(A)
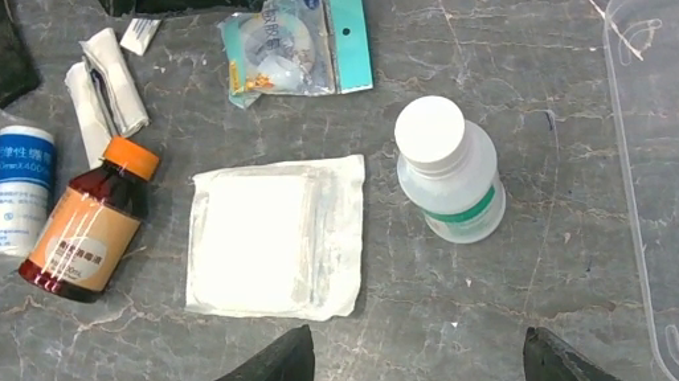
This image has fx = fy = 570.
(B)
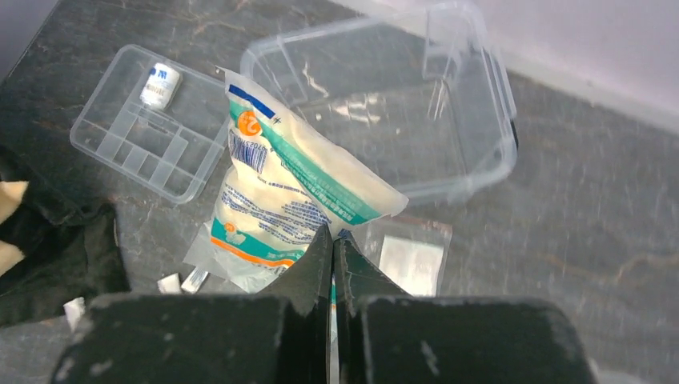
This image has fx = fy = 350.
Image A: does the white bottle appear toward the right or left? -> Right
